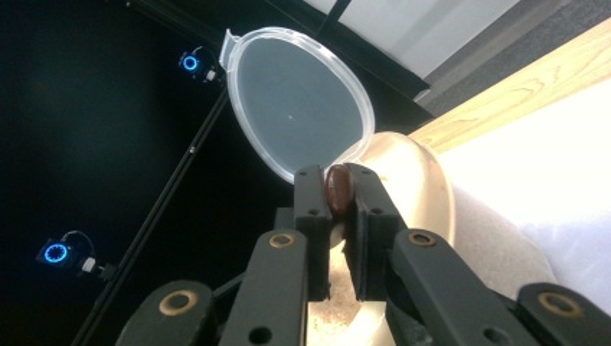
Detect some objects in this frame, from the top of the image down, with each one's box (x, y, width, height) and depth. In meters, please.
1. clear plastic lid: [219, 27, 156, 156]; 0.247 m
2. blue ring light camera: [36, 239, 42, 29]; 0.984 m

